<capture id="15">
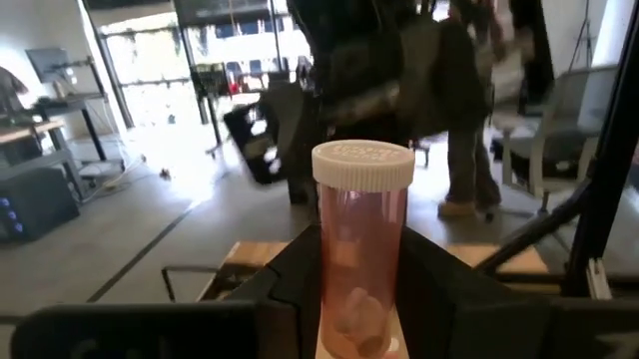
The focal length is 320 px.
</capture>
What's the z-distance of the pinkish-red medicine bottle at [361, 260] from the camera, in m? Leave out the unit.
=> 0.08
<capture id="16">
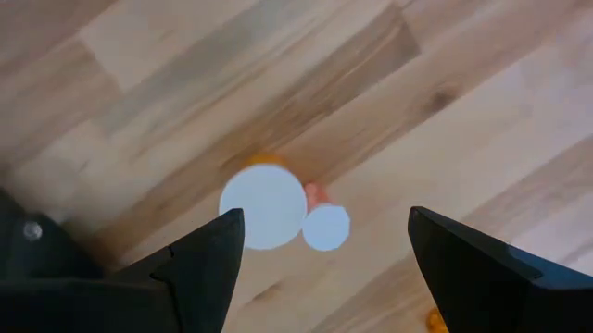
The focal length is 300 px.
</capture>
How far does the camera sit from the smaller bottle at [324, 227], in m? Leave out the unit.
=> 0.17
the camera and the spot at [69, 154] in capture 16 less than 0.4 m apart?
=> Yes.
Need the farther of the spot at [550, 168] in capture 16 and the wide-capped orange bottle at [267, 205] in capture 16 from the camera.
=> spot at [550, 168] in capture 16
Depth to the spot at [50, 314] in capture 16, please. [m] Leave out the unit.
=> 0.04
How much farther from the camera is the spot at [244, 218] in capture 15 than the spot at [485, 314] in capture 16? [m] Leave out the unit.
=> 2.75
